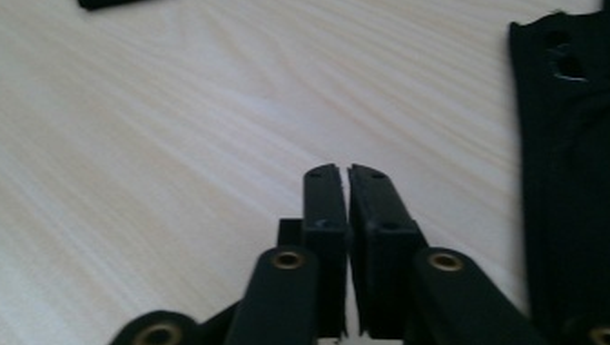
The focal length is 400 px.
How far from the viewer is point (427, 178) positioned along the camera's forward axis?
162mm

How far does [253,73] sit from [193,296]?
0.341 ft

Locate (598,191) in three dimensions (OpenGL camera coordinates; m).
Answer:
(0.105, -0.007, -0.141)

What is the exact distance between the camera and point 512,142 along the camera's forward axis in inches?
6.68

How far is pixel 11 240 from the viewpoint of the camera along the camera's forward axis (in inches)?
5.87

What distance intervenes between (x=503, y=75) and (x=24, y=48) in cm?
23.7

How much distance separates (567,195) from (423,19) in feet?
0.370

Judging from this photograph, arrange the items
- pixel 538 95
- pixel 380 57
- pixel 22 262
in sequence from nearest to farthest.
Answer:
pixel 22 262
pixel 538 95
pixel 380 57

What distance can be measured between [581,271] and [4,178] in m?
0.219

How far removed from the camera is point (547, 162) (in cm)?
15.2

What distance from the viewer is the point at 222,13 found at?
0.207m

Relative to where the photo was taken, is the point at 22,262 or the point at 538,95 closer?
the point at 22,262

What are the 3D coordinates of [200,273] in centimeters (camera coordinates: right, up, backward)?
(-3.8, -3.7, -14.4)

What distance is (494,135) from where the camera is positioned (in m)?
0.171

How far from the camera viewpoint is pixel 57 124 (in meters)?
0.174

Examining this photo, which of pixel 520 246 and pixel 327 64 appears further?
pixel 327 64

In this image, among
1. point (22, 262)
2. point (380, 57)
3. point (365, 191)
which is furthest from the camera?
point (380, 57)

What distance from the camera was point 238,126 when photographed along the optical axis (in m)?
0.174

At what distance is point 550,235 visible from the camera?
138mm

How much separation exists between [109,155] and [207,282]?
2.80 inches

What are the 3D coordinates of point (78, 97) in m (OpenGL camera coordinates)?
(-0.105, 0.035, -0.181)

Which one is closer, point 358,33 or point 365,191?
point 365,191

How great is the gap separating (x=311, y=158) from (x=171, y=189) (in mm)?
58
